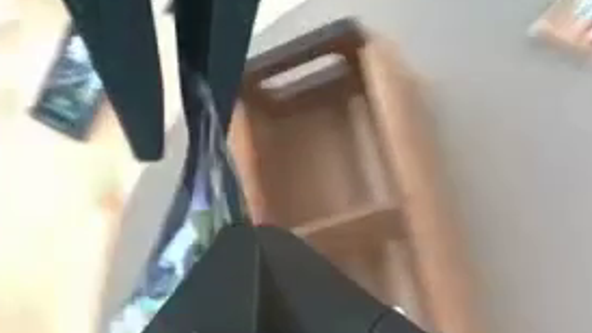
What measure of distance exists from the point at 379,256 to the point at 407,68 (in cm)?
9.9

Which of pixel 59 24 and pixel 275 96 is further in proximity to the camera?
pixel 59 24

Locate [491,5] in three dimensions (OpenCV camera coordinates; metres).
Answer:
(0.094, -0.079, 0.357)

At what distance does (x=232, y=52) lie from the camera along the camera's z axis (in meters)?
0.15

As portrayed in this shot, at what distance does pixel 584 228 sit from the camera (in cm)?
30.8

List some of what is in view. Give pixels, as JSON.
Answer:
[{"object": "dark tea sachet", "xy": [197, 184]}]

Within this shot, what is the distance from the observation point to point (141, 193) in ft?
1.35

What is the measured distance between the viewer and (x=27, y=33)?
1.681ft

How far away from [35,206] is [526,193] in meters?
0.30

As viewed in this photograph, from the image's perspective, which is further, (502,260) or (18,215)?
(18,215)

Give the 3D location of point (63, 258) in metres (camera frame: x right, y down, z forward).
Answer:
(-0.145, 0.058, 0.423)

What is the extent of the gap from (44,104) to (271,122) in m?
0.19

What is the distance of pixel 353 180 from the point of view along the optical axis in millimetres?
349

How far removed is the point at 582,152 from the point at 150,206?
22.7cm

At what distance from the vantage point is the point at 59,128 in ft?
1.50

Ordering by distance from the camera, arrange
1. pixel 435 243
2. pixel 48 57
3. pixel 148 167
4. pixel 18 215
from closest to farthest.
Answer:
pixel 435 243
pixel 148 167
pixel 18 215
pixel 48 57

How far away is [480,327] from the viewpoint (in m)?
0.31

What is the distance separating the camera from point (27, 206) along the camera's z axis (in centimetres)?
45.1
